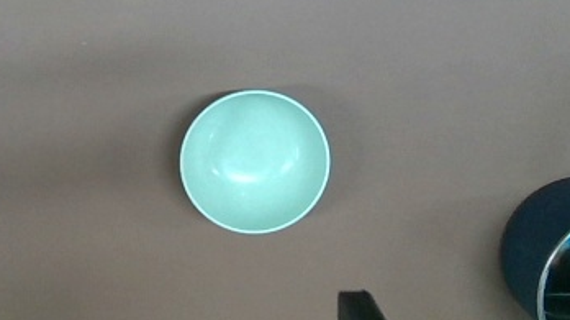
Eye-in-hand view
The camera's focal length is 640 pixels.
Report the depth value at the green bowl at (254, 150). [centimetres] Roughly 61.7 centimetres
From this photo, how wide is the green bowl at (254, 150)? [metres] Roughly 0.136 metres
